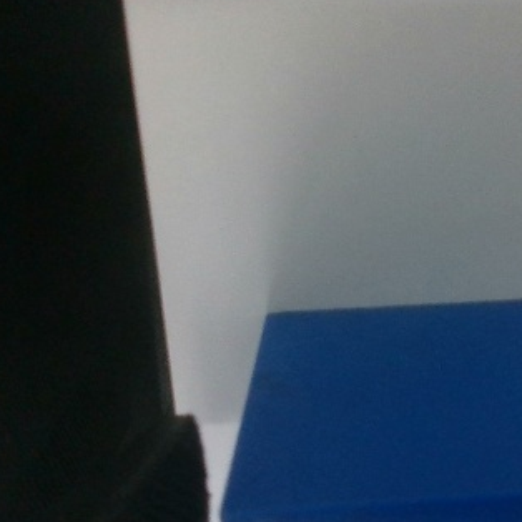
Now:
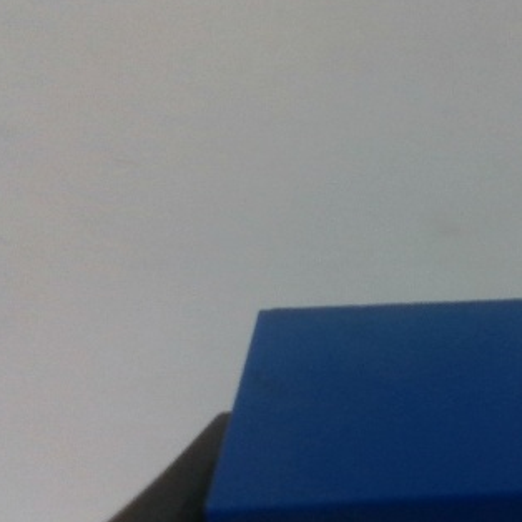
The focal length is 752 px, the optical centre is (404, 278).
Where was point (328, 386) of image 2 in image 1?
on the gripper
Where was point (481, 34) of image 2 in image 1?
out of view
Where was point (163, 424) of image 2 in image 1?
out of view
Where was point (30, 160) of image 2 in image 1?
out of view
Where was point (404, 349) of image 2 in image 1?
moved
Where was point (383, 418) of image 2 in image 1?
on the gripper
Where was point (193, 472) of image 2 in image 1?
on the gripper
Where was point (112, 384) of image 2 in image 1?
out of view
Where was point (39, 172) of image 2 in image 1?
out of view
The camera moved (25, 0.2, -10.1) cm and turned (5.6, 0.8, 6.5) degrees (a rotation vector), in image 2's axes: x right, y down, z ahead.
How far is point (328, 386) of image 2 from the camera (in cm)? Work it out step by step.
Match in image 1: it moves with the camera, so can't triangulate
Depth ≈ 11.1 cm
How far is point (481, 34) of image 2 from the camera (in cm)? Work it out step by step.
Match in image 1: out of view, so can't triangulate
Depth ≈ 24.2 cm
